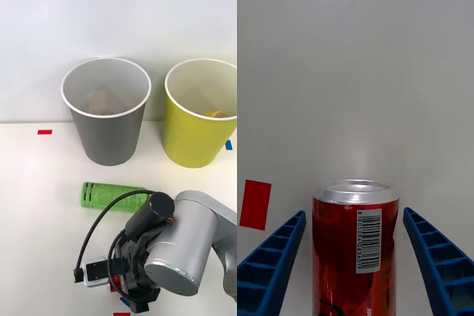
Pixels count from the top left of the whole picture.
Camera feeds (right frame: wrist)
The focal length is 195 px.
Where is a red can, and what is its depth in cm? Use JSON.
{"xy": [356, 247], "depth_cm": 9.5}
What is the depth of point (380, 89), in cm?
14.5
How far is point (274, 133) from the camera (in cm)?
14.3
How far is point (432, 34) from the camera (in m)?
0.145
